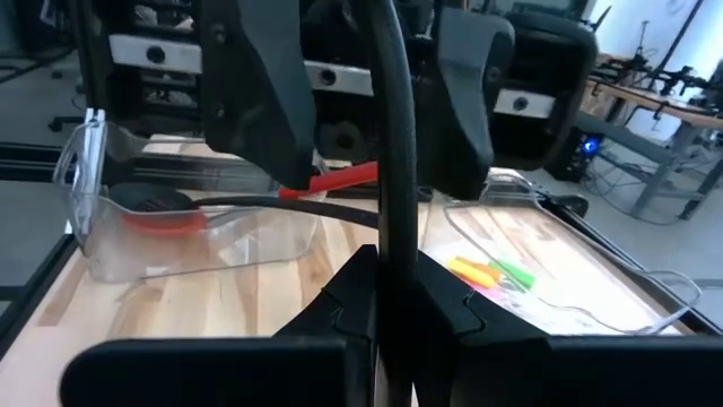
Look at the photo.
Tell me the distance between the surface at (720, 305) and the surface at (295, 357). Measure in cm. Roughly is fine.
291 cm
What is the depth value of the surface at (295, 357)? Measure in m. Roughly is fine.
0.03 m
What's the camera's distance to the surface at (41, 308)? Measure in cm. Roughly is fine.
32 cm
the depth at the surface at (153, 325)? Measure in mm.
324 mm
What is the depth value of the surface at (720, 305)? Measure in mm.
2039 mm
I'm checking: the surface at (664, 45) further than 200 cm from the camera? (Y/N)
Y
